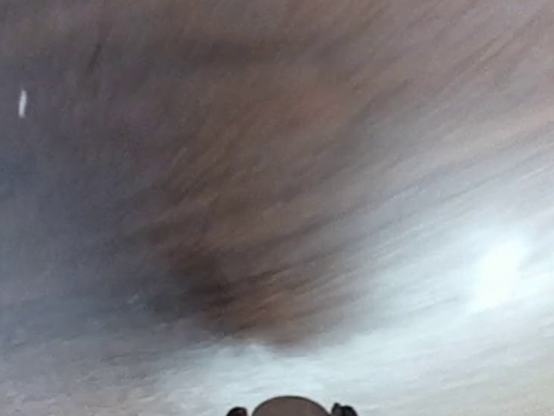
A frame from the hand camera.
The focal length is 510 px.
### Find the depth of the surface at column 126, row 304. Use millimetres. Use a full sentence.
The surface at column 126, row 304 appears at a camera distance of 123 millimetres.

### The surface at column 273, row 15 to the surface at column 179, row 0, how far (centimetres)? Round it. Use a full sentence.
The vector from the surface at column 273, row 15 to the surface at column 179, row 0 has a length of 2 centimetres.

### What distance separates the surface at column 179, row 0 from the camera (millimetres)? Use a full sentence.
Looking through the camera, the surface at column 179, row 0 is about 105 millimetres away.

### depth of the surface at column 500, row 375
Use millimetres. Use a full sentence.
The depth of the surface at column 500, row 375 is 130 millimetres.

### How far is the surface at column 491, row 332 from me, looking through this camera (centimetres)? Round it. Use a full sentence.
The surface at column 491, row 332 lies at roughly 13 centimetres from the camera.

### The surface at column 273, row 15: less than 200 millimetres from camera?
Yes.

